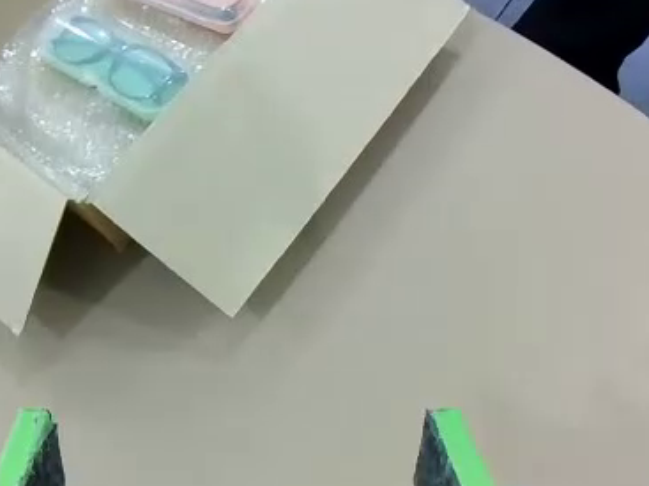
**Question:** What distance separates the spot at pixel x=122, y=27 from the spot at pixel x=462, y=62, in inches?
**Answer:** Around 12.6 inches, point to point.

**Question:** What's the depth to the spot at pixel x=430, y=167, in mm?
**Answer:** The depth is 515 millimeters.

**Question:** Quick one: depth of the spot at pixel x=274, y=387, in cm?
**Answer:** 45.7 centimeters or so.

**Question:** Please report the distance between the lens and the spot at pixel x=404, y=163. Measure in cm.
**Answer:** Roughly 51.7 centimeters.

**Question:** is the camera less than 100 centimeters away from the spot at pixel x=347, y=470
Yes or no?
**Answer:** yes

